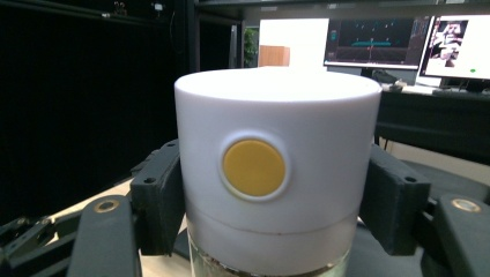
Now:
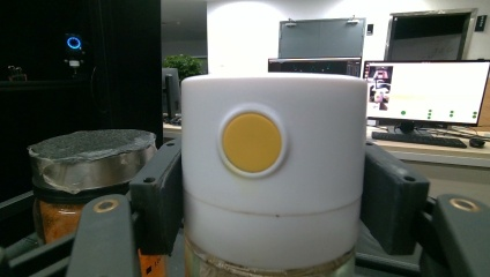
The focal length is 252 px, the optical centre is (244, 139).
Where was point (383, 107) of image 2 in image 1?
[449, 65]
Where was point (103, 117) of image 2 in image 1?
[177, 57]
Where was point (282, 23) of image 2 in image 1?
out of view
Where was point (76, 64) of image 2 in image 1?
[160, 7]
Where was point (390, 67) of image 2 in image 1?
[464, 21]
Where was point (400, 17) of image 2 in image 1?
out of view
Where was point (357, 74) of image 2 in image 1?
[424, 30]
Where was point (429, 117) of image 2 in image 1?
out of view
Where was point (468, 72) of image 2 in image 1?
out of view
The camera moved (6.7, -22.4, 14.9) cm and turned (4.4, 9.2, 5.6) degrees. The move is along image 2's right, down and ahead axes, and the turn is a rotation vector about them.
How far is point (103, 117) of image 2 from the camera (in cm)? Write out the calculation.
Same point in image 1: (177, 57)
Lens distortion: small
Without the rotation = (177, 57) rotated by (-4.4, -9.2, -5.6) degrees = (126, 83)
Shift in y = 83 - 117 = -34 px
Pixels from centre = 83 - 139 = -56 px
Depth = (focal length × move down - pixels from centre × move ahead) / shift = (252 × (-22.4) - (-56) × 14.9) / (-34) = (-5644.8 - (-834.4)) / (-34) = -4810.4 / (-34) = 141.5 cm
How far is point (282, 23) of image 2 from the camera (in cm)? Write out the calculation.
Same point in image 1: out of view, so can't triangulate
Estimated depth ≈ 397.1 cm
